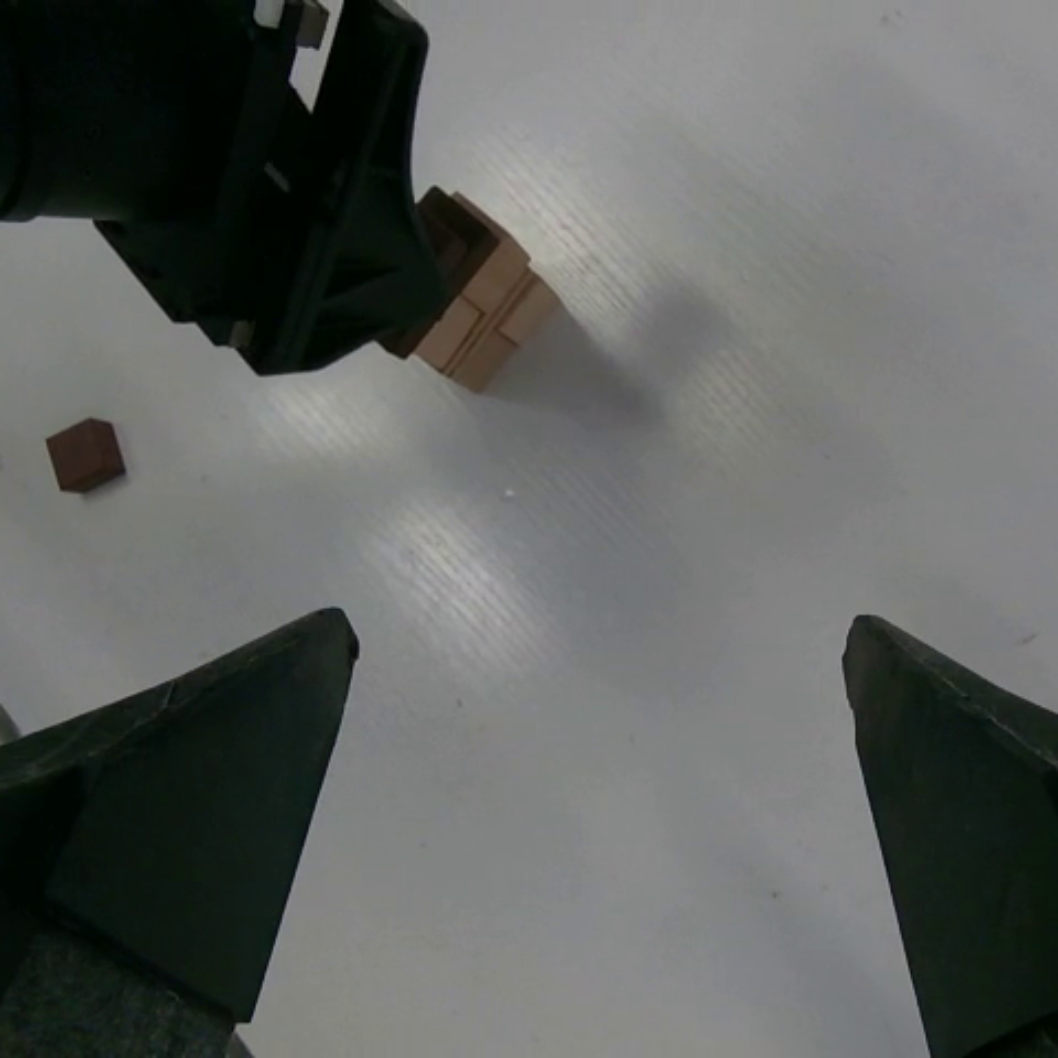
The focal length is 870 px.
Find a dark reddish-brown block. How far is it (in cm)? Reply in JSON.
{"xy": [87, 457], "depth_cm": 44.0}
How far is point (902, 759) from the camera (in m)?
0.118
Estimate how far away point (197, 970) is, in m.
0.100
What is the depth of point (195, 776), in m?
0.099
